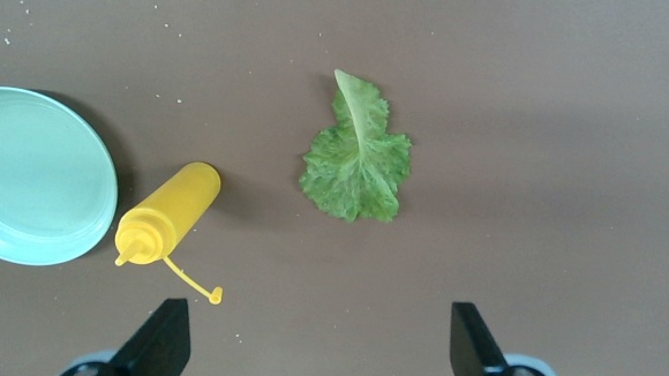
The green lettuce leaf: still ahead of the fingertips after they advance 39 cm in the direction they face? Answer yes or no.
no

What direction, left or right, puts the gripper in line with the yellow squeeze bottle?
left

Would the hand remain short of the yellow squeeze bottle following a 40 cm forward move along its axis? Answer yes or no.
no

